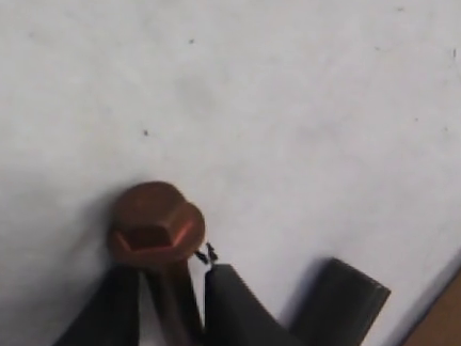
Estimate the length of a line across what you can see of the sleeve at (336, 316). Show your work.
Actual span ≈ 2.0 cm
Edges: (303, 297), (366, 334)
Span in pixels = √((366 - 303)² + (334 - 297)²) = 73 px
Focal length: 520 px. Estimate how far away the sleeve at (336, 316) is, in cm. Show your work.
Distance from the camera = focal length × actual span / span in pixels = 520 × 2.0 / 73 = 14.2 cm
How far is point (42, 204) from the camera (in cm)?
11.1
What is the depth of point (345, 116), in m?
0.147
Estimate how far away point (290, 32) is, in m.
0.128
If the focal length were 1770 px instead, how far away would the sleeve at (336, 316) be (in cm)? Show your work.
Distance from the camera = focal length × actual span / span in pixels = 1770 × 2.0 / 73 = 48.5 cm
